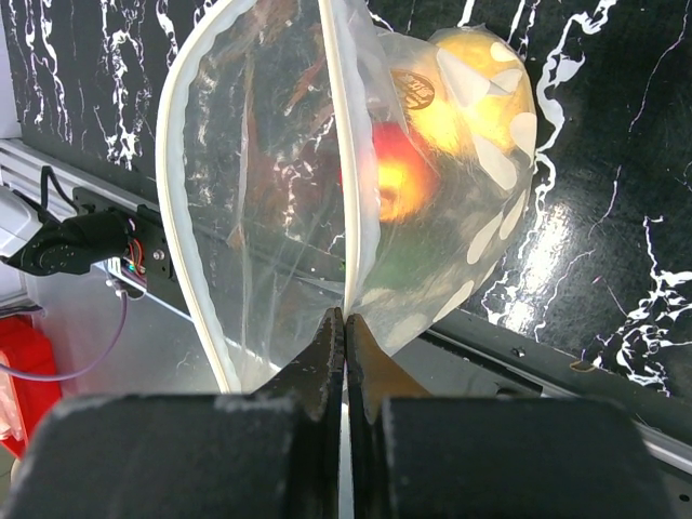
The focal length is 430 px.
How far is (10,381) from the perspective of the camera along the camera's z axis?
75.3 cm

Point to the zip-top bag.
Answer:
[270,216]

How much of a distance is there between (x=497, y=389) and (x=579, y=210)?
0.171m

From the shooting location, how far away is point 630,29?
261 millimetres

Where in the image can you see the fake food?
(406, 178)

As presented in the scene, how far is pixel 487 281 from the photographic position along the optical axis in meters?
0.353

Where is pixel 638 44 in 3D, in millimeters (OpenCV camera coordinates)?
(180, -137, 262)

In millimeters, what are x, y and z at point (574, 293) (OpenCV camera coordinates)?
(173, 23, 324)

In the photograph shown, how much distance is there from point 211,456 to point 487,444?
2.1 cm

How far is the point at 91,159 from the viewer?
57.2 centimetres

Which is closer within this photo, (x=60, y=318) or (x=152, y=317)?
(x=152, y=317)

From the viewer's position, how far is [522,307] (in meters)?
0.347

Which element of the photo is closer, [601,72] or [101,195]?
[601,72]

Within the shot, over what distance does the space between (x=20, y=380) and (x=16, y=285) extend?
0.562 ft

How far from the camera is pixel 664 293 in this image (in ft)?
0.967

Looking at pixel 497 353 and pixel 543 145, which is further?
pixel 497 353

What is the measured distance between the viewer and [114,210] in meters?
0.553

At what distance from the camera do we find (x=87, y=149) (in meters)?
0.567
